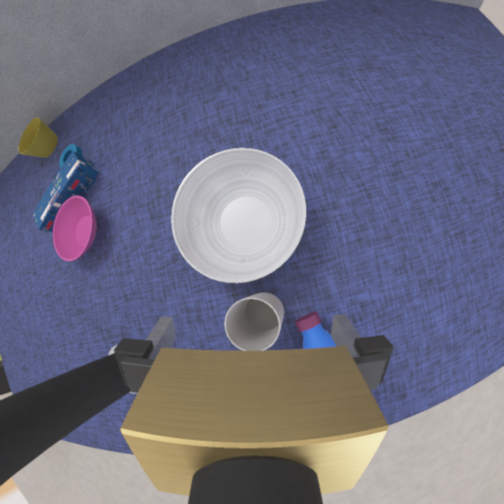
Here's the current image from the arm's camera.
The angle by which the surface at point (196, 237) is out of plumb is 38 deg.
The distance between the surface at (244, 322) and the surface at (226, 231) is 13.0 centimeters.
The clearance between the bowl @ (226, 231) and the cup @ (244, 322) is 1.7 centimeters.
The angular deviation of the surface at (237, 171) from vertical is 38 deg.
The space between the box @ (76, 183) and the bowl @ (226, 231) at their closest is 22.9 centimeters.
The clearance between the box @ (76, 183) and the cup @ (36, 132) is 15.2 centimeters.
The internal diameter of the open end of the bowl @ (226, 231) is 16.1 centimeters.
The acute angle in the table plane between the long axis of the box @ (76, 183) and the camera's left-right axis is 45 deg.
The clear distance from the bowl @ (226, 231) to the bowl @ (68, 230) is 16.8 centimeters.
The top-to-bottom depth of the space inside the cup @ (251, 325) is 9.0 centimeters.
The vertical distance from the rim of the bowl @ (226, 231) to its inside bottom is 6.4 centimeters.
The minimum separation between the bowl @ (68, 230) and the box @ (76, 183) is 1.0 centimeters.
